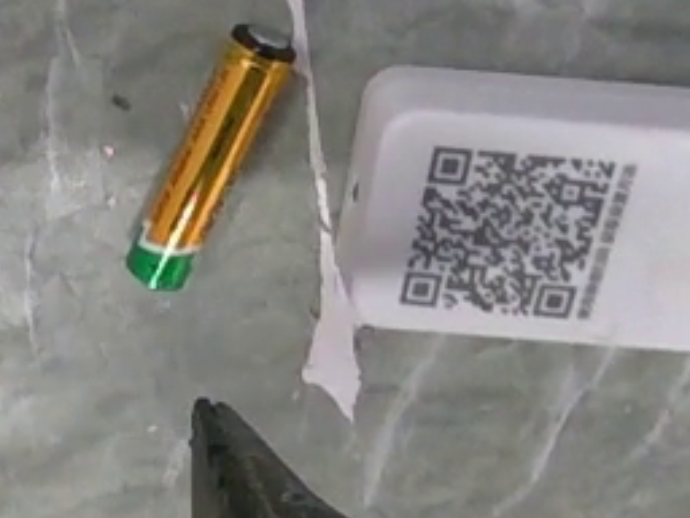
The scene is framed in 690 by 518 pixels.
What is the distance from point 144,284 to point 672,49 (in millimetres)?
86

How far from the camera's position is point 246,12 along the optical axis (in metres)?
0.17

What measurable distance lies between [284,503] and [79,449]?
111 millimetres

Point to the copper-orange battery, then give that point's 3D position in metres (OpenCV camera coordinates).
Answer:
(216, 157), at (-0.020, -0.015, 0.173)

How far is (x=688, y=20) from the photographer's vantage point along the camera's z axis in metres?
0.18

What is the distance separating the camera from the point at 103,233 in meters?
0.19

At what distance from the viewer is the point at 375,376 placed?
0.21 metres

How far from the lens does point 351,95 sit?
0.597 feet

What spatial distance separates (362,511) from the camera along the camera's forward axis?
22.2cm

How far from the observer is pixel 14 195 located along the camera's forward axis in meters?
0.18

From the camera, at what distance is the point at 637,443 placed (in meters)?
0.22

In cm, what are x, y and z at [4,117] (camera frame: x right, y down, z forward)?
(-5.3, -2.2, 17.5)

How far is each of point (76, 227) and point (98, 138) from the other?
0.02 metres

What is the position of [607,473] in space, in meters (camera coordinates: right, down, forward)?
(0.046, 0.039, 0.224)
